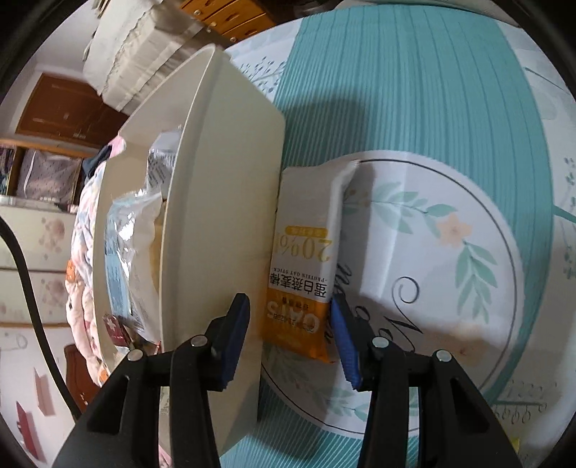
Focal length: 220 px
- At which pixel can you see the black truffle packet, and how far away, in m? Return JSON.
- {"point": null, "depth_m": null}
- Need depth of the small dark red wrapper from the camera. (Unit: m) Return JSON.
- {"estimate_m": 0.167}
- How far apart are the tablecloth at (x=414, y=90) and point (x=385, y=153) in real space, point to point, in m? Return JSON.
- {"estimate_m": 0.058}
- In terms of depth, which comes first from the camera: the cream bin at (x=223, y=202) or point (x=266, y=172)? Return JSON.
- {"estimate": "cream bin at (x=223, y=202)"}
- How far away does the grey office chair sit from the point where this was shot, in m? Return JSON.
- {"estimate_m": null}
